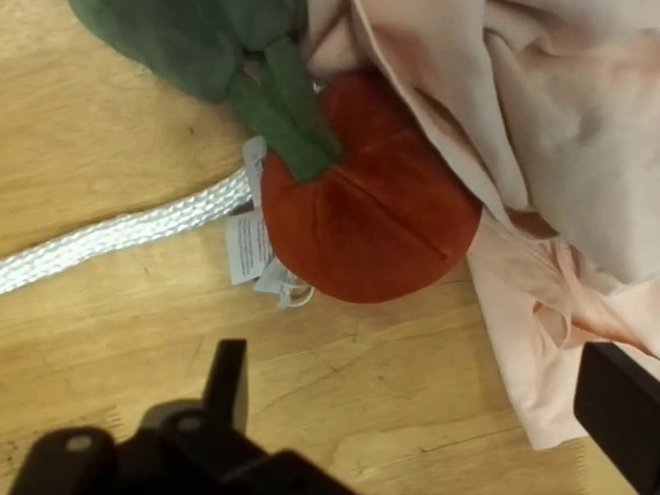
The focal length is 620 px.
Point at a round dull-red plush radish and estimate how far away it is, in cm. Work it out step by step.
Position in the image: (372, 225)
Endpoints: (281, 260), (432, 145)
Size in the image = √((432 − 281)² + (260 − 145)²) = 190 px
Real size ≈ 6.6 cm
Depth = focal length × real size / size in the image = 620 × 6.6 / 190 = 21.5 cm
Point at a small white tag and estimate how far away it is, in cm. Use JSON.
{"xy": [244, 234], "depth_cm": 25.0}
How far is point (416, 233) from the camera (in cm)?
19.9
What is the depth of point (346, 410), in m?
0.303
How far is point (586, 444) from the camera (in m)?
0.324
